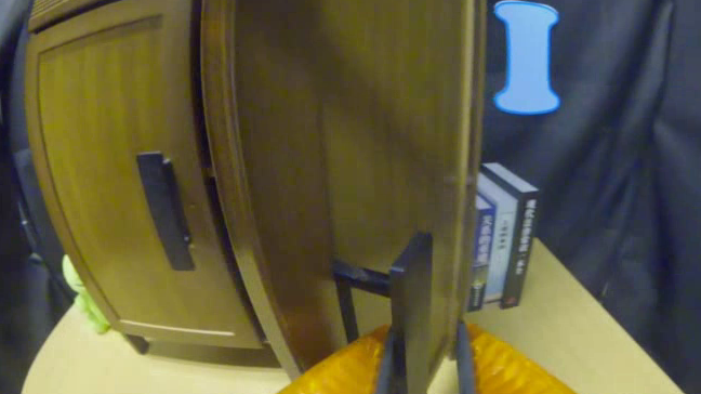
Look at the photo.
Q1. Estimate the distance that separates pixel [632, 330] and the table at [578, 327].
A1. Approx. 61.9 cm

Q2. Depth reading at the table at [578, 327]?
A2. Approx. 47.3 cm

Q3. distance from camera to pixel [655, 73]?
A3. Approx. 55.0 cm

